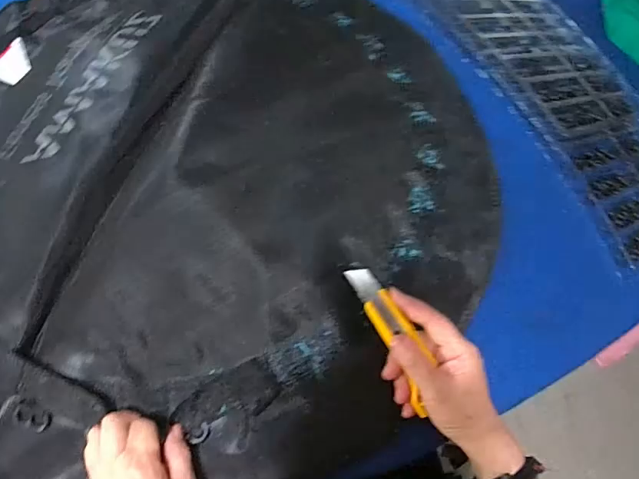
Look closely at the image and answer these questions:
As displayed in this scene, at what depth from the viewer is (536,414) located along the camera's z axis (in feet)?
4.163

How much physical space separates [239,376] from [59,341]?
185 millimetres

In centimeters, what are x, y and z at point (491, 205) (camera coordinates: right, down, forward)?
(22.4, -4.9, 58.1)

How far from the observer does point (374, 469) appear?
42.9cm

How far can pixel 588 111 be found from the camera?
0.691 metres

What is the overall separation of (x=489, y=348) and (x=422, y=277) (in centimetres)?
11.2

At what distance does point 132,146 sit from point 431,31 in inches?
20.57

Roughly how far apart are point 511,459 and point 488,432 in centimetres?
3.8

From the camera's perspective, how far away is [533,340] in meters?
0.518

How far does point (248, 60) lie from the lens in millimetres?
626

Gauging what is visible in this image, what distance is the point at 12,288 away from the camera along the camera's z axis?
41.6 cm

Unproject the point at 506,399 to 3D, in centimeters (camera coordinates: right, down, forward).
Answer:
(22.1, 17.0, 48.8)

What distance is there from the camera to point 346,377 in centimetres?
45.2

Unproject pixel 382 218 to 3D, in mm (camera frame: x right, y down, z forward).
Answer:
(74, -25, 548)

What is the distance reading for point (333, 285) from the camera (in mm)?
497

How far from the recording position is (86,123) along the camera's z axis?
20.77 inches
